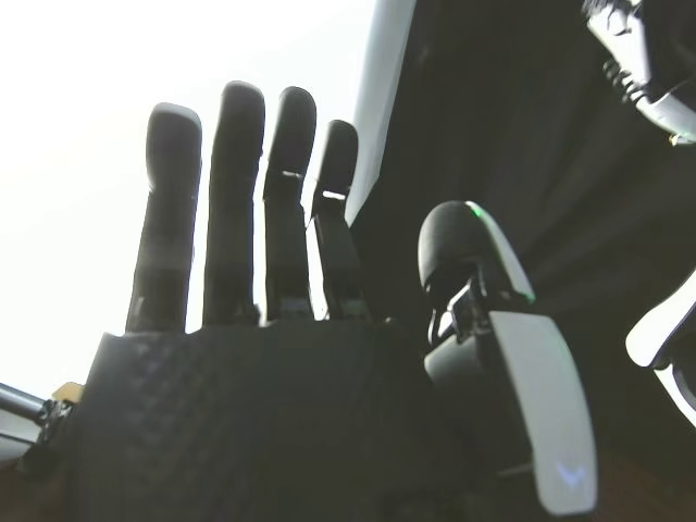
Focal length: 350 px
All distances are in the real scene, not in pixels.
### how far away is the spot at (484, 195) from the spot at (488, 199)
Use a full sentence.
distance from the spot at (488, 199) to the spot at (484, 195) is roughly 1.3cm

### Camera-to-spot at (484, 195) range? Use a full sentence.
The spot at (484, 195) has a depth from the camera of 66.4cm.

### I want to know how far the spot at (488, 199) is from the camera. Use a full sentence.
The picture puts the spot at (488, 199) at a depth of 66.7cm.

